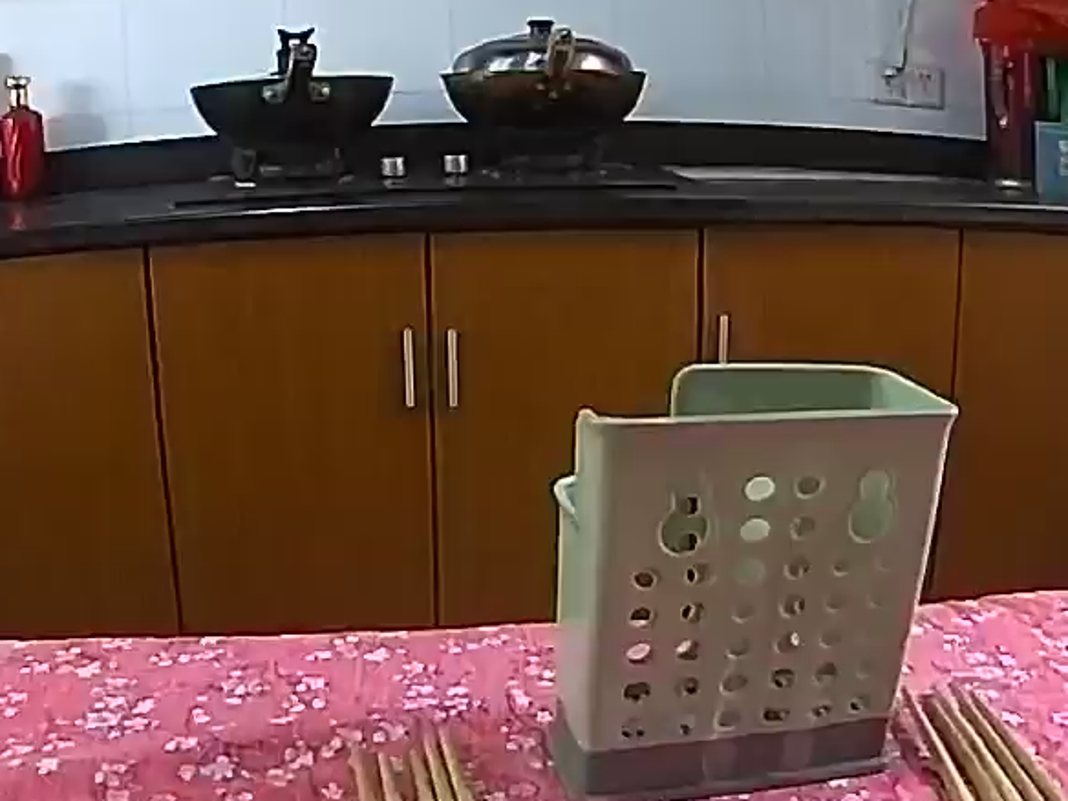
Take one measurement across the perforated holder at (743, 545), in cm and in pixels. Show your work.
Actual size ≈ 15.6 cm
Edges: (753, 786), (756, 364)
Size in the image = √((756 − 753)² + (786 − 364)²) = 422 px
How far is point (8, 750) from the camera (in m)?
0.431
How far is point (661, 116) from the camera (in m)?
1.952
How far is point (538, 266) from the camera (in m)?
1.485
